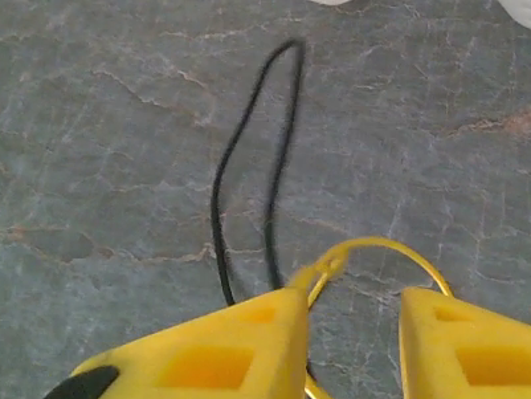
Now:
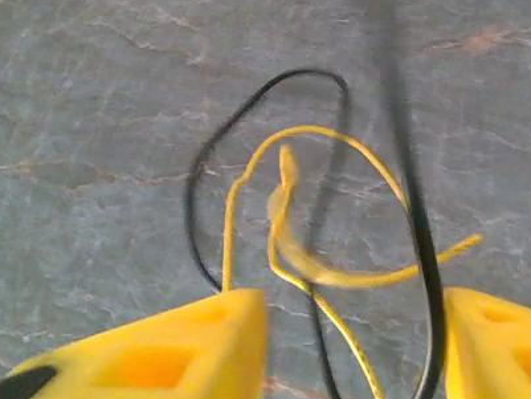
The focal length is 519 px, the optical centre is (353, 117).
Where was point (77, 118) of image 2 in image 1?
[74, 179]
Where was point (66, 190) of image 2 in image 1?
[60, 262]
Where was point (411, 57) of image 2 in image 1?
[443, 136]
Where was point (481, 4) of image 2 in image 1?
[525, 77]
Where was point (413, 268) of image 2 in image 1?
hidden
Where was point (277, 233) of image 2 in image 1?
hidden
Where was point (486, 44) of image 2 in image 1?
out of view
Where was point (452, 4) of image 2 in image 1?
[491, 75]
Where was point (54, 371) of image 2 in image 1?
on the gripper
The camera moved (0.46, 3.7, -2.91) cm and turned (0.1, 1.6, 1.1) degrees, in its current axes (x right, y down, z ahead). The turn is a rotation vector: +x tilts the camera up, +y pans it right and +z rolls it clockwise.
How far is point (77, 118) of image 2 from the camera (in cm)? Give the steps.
Same point in image 1: (74, 179)
Lens distortion: small
Without the rotation = (74, 179) rotated by (-0.1, -1.6, -1.1) degrees = (56, 186)
Parallax in y = 186 - 118 = 68 px
Pixels from centre = 186 - 117 = 69 px
Depth = (focal length × move down - pixels from centre × move ahead) / parallax = (519 × 3.7 - 69 × (-2.91)) / 68 = (1920.3 - (-200.79)) / 68 = 2121.09 / 68 = 31.2 cm
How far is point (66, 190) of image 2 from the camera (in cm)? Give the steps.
Same point in image 1: (60, 262)
Lens distortion: small
Without the rotation = (60, 262) rotated by (-0.1, -1.6, -1.1) degrees = (43, 271)
Parallax in y = 271 - 190 = 81 px
Pixels from centre = 271 - 117 = 154 px
Depth = (focal length × move down - pixels from centre × move ahead) / parallax = (519 × 3.7 - 154 × (-2.91)) / 81 = (1920.3 - (-448.14)) / 81 = 2368.44 / 81 = 29.2 cm
